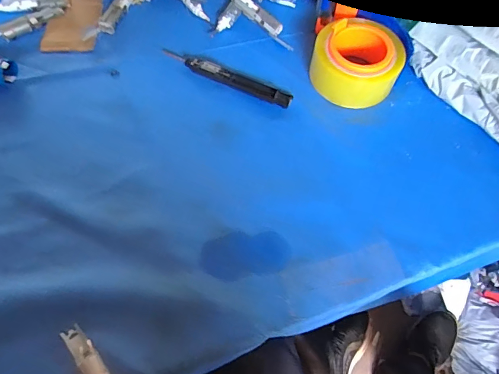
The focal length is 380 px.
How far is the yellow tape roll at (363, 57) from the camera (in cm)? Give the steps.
Edges: (309, 63), (405, 63)
Physical size ≈ 11.5 cm
Size in pixels = 405 - 309 = 96 px
Distance from the camera = focal length · physical size / size in pixels = 380 · 11.5 / 96 = 45.5 cm
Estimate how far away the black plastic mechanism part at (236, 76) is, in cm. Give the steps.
Edges: (162, 49), (290, 102)
Physical size ≈ 17.0 cm
Size in pixels = √((290 - 162)² + (102 - 49)²) = 139 px
Distance from the camera = focal length · physical size / size in pixels = 380 · 17.0 / 139 = 46.5 cm
